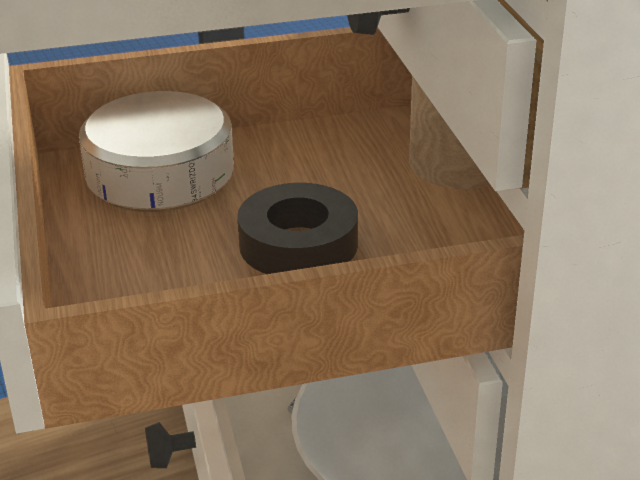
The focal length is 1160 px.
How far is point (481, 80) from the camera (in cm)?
48.4
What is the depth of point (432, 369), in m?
0.622
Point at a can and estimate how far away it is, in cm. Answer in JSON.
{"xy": [157, 151], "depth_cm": 62.3}
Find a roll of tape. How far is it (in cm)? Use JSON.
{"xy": [297, 213], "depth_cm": 61.8}
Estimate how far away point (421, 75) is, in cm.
56.4
